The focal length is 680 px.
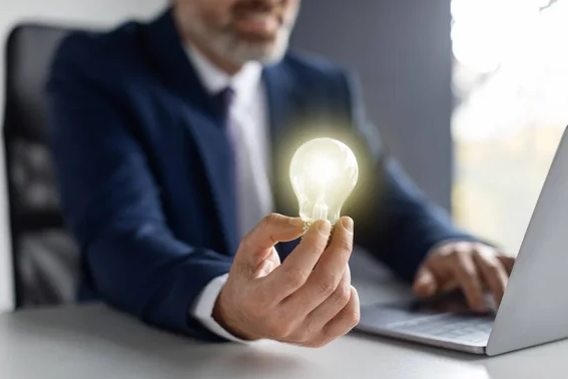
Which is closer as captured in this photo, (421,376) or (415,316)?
(421,376)

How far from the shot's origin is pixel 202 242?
1.02 meters

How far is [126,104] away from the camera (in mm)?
993

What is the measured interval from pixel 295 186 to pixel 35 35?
81 centimetres

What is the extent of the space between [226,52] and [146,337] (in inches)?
24.7

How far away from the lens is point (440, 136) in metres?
1.70

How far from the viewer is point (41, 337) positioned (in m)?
0.62

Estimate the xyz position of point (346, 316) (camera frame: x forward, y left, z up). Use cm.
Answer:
(49, -4, -9)

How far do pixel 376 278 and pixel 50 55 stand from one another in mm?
653

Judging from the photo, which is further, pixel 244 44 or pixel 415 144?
pixel 415 144

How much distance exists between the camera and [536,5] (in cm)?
159

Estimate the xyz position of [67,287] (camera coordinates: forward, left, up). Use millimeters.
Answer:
(1191, 376, -170)

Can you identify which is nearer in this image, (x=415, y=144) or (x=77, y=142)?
(x=77, y=142)

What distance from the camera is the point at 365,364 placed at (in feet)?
1.67

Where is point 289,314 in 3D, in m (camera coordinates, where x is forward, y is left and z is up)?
(0.47, 0.00, -0.09)

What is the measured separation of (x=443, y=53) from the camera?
1664 mm

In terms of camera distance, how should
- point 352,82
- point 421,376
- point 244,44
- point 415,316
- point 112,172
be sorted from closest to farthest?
point 421,376 → point 415,316 → point 112,172 → point 244,44 → point 352,82

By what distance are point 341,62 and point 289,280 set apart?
4.30 feet

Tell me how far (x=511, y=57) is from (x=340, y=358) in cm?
129

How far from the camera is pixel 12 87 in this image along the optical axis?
3.65ft

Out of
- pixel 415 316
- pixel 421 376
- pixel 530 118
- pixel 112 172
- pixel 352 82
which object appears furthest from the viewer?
pixel 530 118

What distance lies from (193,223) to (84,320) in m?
0.34

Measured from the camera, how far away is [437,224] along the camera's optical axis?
3.41ft
